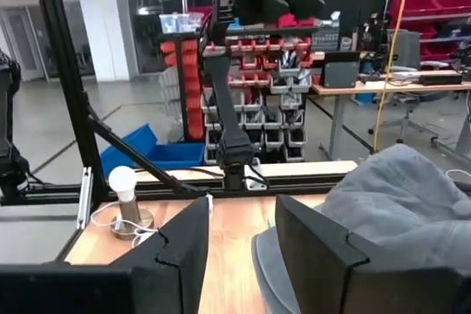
Along the gripper's pointing direction, the hat near [406, 205] lies ahead of the fingertips by 5.4 inches.
With respect to the fingers, the hat near [406, 205] is located on the right.
